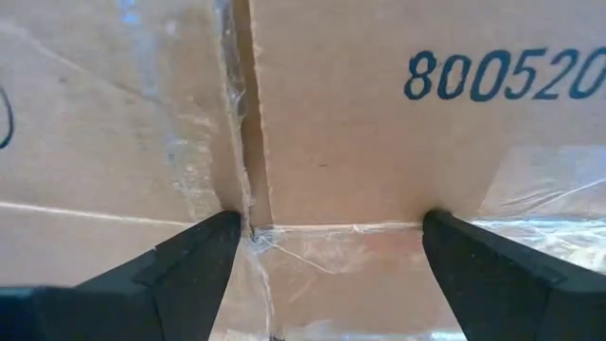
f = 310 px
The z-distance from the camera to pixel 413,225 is 0.108 metres.
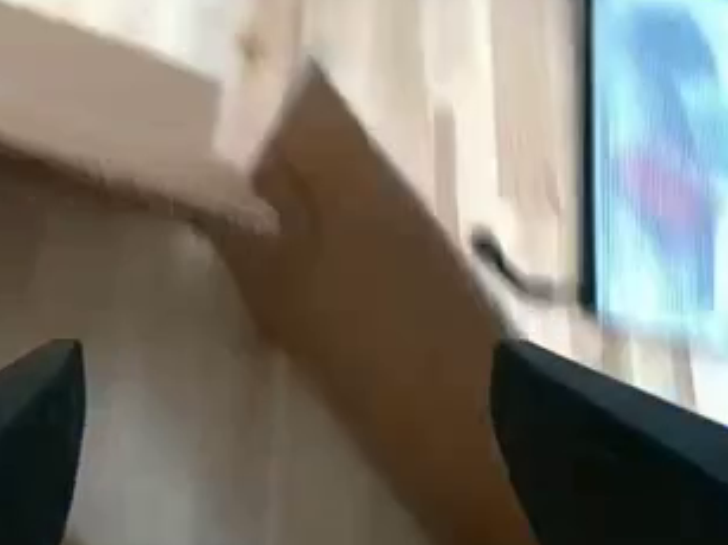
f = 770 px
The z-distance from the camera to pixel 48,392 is 0.082 metres.
